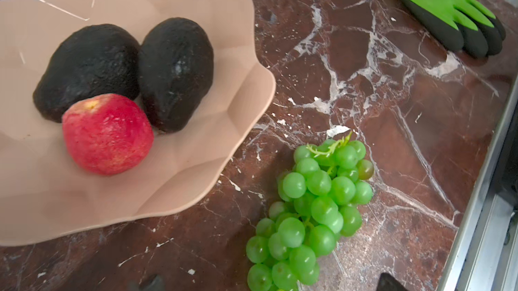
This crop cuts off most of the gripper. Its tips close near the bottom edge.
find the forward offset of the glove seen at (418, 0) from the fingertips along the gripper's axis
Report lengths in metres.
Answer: Approximately 0.328 metres
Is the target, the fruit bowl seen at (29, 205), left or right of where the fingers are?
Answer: Left
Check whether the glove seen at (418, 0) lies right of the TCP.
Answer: Yes
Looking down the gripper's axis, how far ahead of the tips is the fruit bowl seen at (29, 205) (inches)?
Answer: Approximately 2.2 inches
